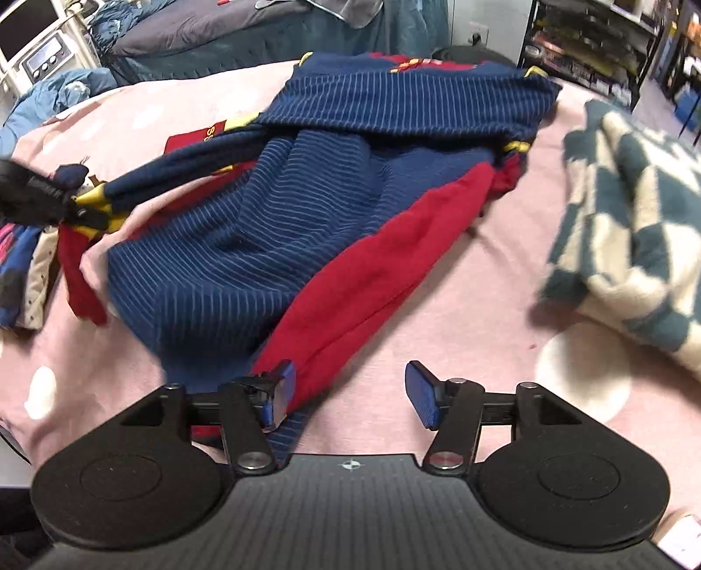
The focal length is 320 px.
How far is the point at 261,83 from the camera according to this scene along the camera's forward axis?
442 mm

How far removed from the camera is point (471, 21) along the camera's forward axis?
97.2cm

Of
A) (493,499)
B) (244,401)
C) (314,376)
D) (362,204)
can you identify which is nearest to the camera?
(493,499)

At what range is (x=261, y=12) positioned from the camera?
671 millimetres

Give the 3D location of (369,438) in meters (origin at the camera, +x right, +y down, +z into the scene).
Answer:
(0.012, 0.093, 0.173)

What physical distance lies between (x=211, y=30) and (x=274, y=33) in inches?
11.44

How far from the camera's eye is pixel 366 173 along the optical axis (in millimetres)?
258

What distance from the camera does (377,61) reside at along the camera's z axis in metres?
0.366

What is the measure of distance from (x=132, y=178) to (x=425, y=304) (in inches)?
10.70

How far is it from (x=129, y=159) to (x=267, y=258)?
15.63 inches

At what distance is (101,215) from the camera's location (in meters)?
0.220

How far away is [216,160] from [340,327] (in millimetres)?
203

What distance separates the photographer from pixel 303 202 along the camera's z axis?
0.244m

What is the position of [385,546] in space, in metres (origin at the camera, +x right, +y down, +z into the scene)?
(0.005, 0.038, 0.034)

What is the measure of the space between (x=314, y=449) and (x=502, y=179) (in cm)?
24.9

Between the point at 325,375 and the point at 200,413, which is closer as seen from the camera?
the point at 200,413

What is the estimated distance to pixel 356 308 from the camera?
190 mm

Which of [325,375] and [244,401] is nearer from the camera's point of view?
[244,401]

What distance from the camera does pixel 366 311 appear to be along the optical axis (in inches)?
7.48

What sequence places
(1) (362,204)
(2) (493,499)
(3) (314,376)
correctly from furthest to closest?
(1) (362,204) → (3) (314,376) → (2) (493,499)

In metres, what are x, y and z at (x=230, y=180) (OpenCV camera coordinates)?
(-0.112, -0.092, 0.277)

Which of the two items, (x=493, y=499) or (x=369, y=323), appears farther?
(x=369, y=323)

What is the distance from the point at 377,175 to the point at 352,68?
0.219m
